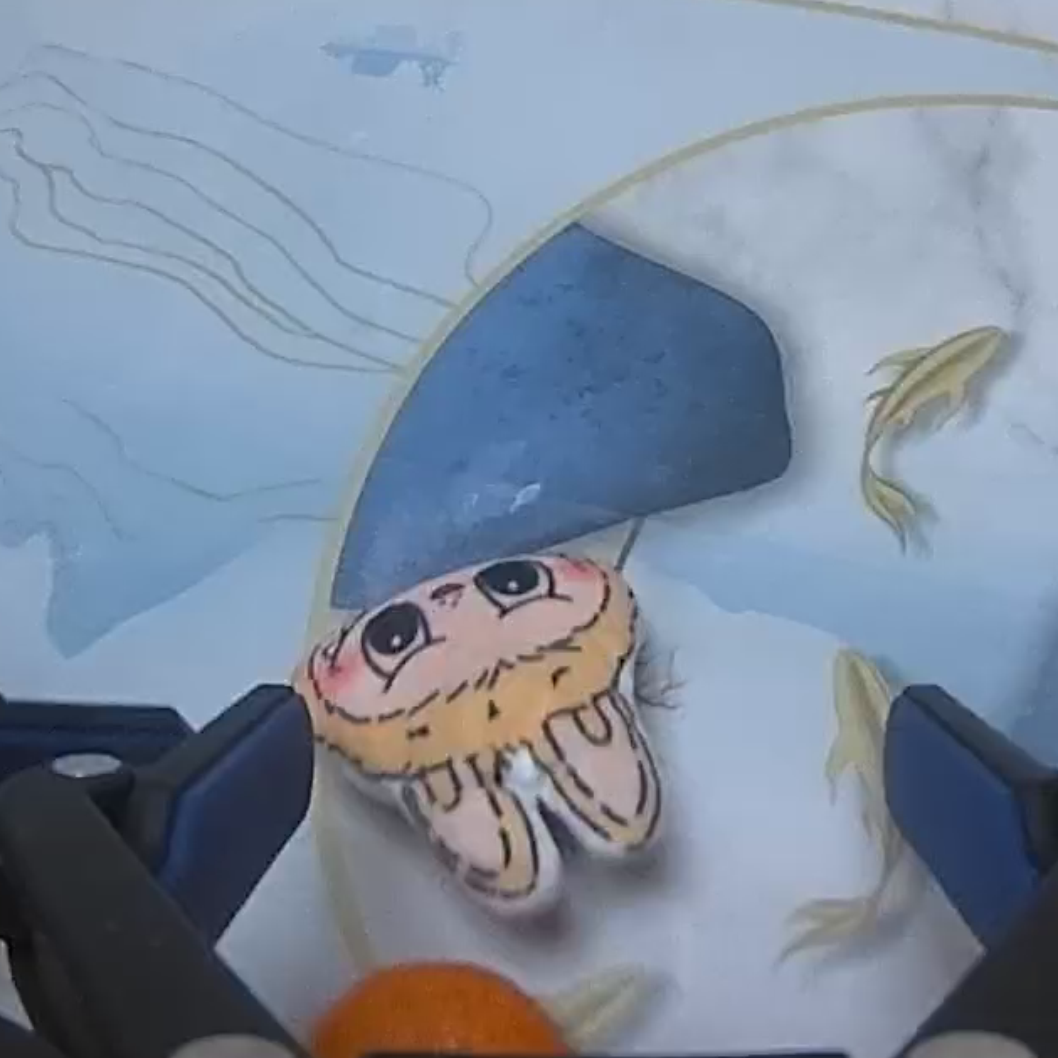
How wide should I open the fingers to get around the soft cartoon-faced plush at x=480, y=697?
0.039 m
